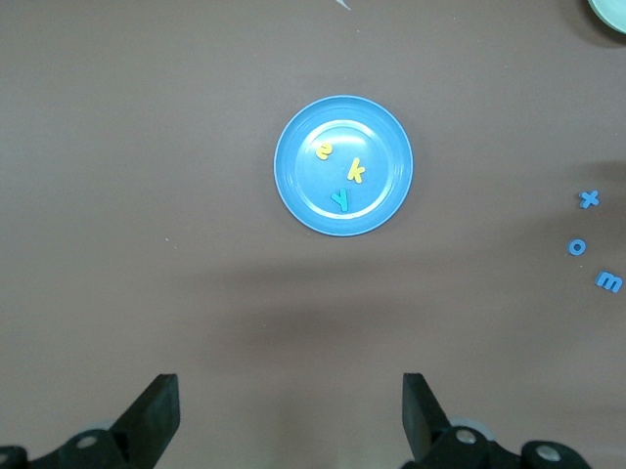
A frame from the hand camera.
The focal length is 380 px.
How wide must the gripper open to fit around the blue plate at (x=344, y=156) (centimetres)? ~19.7 cm
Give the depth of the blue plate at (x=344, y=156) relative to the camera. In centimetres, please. ~55.3 cm
